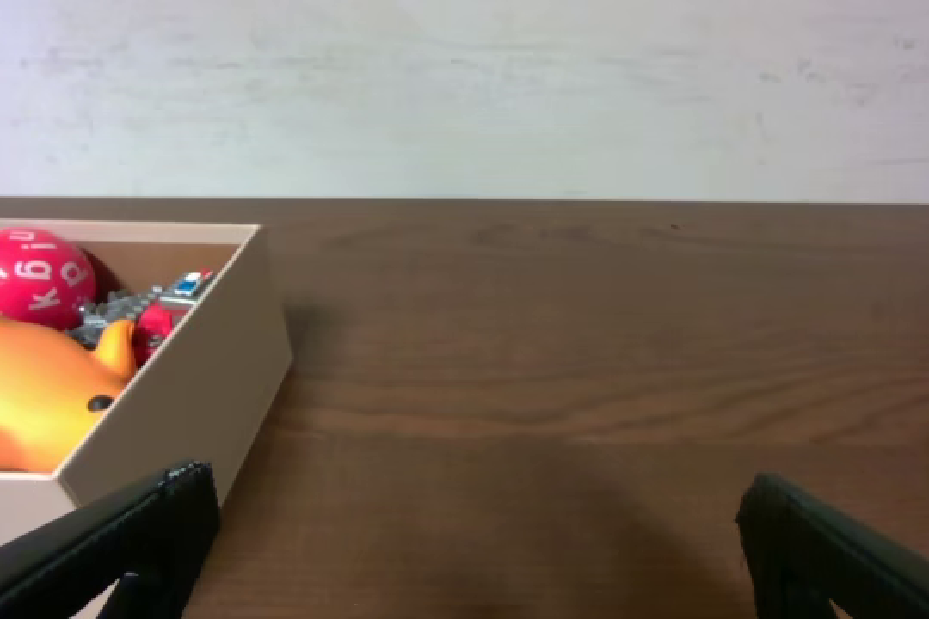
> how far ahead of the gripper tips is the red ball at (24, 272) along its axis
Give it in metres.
Roughly 0.209 m.
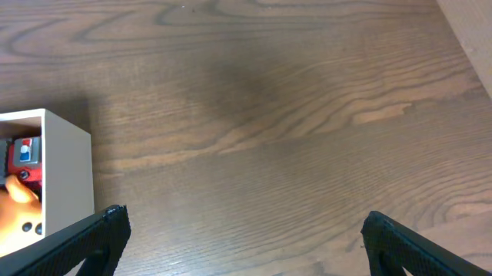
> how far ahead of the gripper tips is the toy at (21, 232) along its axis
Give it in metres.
Roughly 0.126 m.
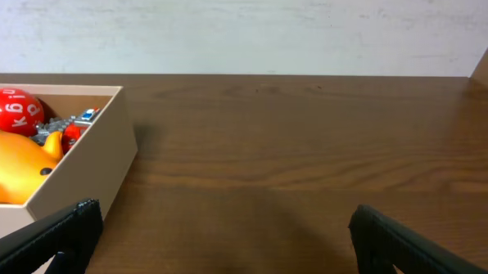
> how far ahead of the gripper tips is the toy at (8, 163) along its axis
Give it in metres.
Roughly 0.135 m.
